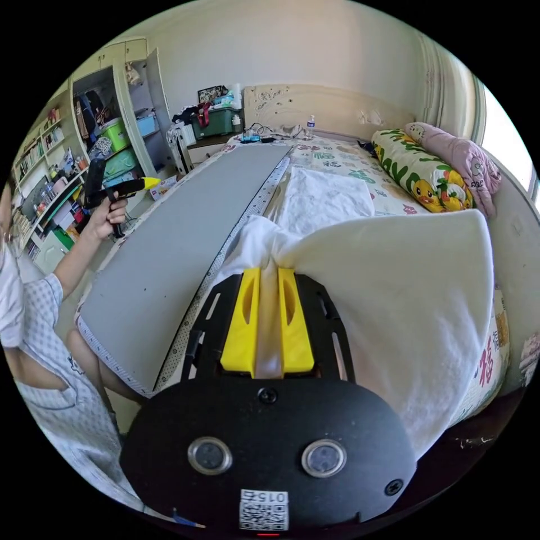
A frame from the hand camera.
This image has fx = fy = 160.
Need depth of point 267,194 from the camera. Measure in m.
0.603 meters or so.
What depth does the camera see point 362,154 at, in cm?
I'd estimate 103.8 centimeters.
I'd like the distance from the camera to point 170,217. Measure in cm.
Roughly 55.2 centimeters.
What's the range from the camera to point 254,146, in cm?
It's about 113.9 centimeters away.
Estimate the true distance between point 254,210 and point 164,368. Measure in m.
It comes to 0.545 meters.
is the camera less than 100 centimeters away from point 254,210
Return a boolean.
True
